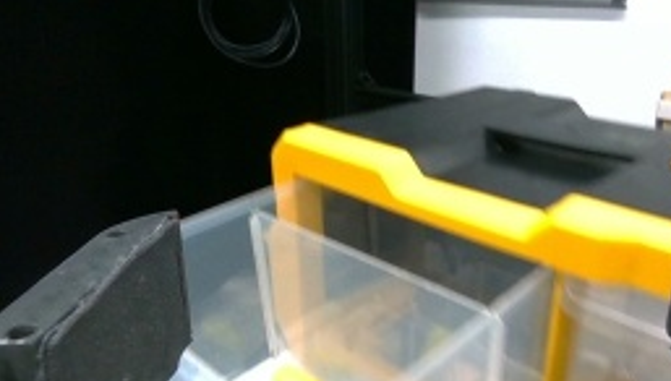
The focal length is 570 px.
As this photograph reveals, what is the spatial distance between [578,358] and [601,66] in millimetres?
1184

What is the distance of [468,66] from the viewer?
4.755 feet

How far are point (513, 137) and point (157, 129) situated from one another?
121.5 cm

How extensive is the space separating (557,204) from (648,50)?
114.5 centimetres

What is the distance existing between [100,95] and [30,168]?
0.207 metres

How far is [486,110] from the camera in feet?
0.881

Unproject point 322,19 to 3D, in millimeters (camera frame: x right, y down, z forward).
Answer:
(-28, -407, 1363)

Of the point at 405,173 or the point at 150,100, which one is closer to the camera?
the point at 405,173

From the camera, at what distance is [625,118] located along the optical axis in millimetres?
1180

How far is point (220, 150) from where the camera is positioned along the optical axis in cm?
145.0

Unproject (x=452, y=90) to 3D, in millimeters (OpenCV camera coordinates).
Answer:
(317, -269, 1505)

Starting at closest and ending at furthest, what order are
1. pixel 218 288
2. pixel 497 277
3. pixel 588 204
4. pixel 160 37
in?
pixel 588 204
pixel 497 277
pixel 218 288
pixel 160 37

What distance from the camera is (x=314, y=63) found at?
1.511 meters

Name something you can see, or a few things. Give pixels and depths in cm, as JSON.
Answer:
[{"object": "drawer", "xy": [390, 319], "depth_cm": 19.0}]

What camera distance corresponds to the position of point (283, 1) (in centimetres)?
140.6

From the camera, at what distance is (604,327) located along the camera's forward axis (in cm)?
16.2

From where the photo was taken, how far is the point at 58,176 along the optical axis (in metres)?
1.255

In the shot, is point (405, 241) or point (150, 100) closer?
point (405, 241)
